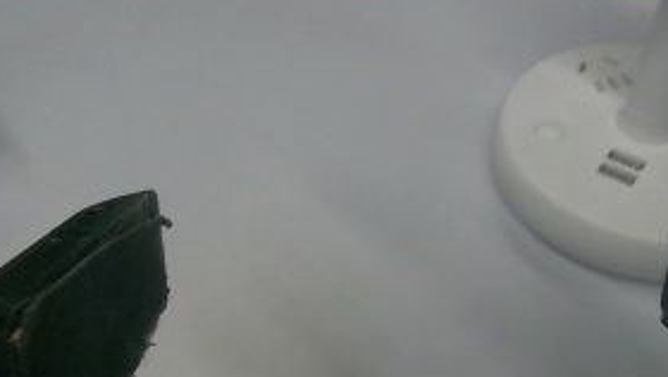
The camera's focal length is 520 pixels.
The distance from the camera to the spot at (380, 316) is 20 cm.
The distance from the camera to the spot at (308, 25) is 34 cm.
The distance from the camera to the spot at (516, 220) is 22 cm.
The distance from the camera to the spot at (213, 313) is 21 cm.
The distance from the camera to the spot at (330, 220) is 23 cm.
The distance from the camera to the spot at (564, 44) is 29 cm.
